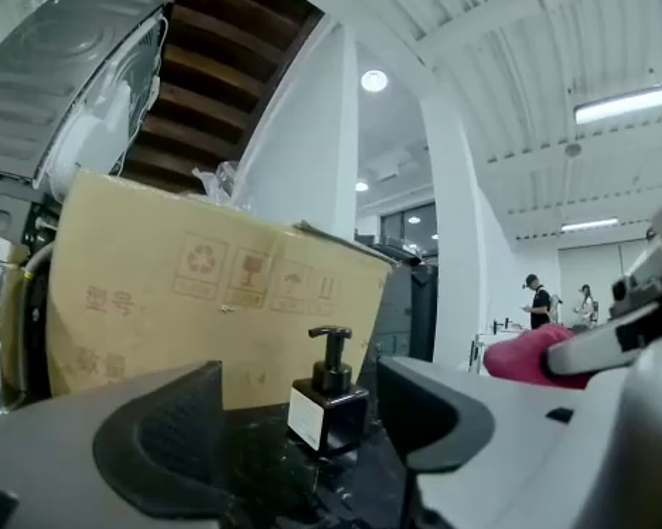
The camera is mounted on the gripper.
[request] Would you say the spot at pixel (310,301) sits under 700 millimeters away from the camera?
[reply] Yep.
[request] Say how much deeper the spot at pixel (468,89) sits than the spot at pixel (348,323). Roughly is fine. Tell me briefly.
[reply] By about 1088 millimeters.
[request] What's the camera's distance to the spot at pixel (409,388)? Roughly is fine. Tell me briefly.
[reply] Around 67 millimeters.
[request] what depth is the spot at pixel (399,246) at
Roughly is fine. Tell me briefly.
[reply] 994 millimeters.
[request] Tell me how much more distant the spot at pixel (201,159) is than the spot at pixel (255,84). Roughly is fine. Tell me briefly.
[reply] It's 296 millimeters farther away.
[request] Can you estimate how far the spot at pixel (399,246) is from the spot at pixel (409,388)? Roughly is fine. Tell me briefly.
[reply] I get 981 millimeters.
